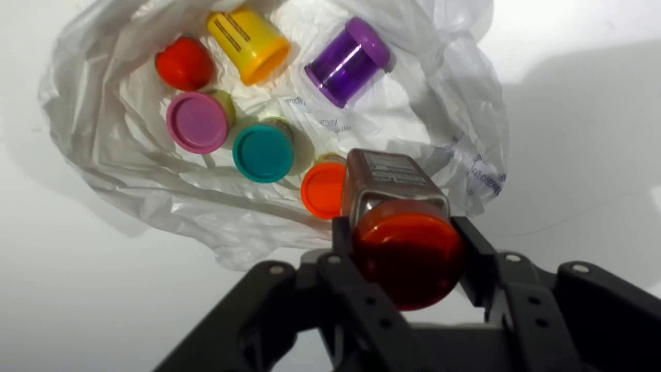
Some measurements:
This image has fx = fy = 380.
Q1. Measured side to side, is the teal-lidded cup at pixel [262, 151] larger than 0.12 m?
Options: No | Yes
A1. No

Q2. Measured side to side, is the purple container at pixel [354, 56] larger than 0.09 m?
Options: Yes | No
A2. No

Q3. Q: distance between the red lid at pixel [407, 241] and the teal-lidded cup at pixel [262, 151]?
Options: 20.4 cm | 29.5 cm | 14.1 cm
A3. 20.4 cm

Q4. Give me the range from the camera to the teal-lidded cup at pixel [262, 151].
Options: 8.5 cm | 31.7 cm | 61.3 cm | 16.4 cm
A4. 31.7 cm

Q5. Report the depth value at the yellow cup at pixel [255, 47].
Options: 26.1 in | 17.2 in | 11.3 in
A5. 11.3 in

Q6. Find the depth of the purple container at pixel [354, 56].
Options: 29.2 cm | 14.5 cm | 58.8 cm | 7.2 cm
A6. 29.2 cm

